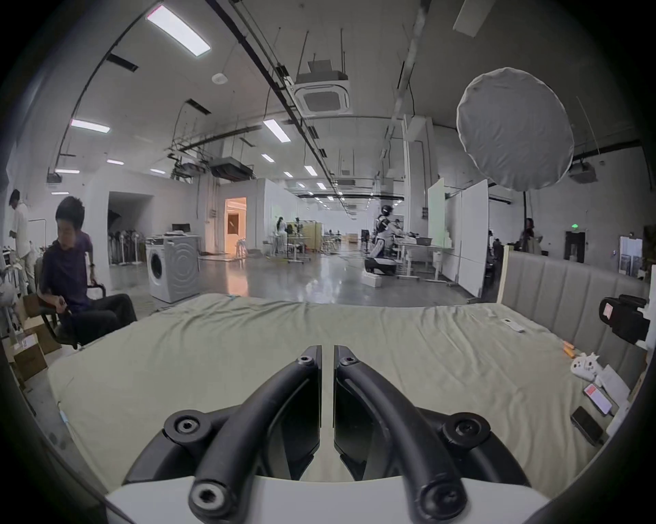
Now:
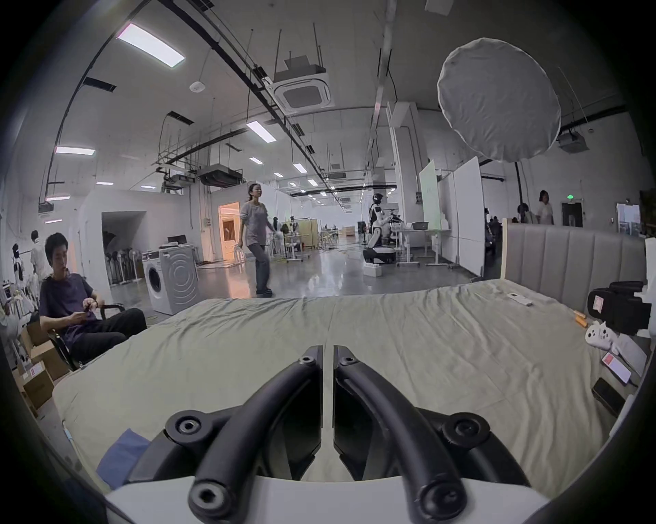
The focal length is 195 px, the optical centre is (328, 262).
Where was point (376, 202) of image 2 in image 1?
[385, 214]
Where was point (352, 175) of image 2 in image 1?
[361, 183]
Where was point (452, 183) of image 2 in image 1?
[459, 202]
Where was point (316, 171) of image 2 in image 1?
[326, 175]
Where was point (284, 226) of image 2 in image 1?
[289, 227]
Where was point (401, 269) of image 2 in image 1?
[401, 282]
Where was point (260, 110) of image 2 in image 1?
[278, 109]
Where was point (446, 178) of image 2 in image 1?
[454, 197]
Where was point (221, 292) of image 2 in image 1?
[220, 285]
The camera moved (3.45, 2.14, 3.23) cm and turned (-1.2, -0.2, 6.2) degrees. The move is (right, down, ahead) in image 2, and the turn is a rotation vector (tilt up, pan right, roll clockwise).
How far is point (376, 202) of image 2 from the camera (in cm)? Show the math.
In image 1: (385, 214)
Lens distortion: small
Corrected for the turn = (385, 214) rotated by (1.2, 0.2, -6.2) degrees = (380, 204)
Parallax in x = 380 - 376 = 4 px, too small to triangulate
Estimated depth ~ 411.3 cm
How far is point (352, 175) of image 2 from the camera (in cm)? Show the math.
In image 1: (361, 183)
Lens distortion: too large to triangulate
Estimated depth ~ 741.8 cm
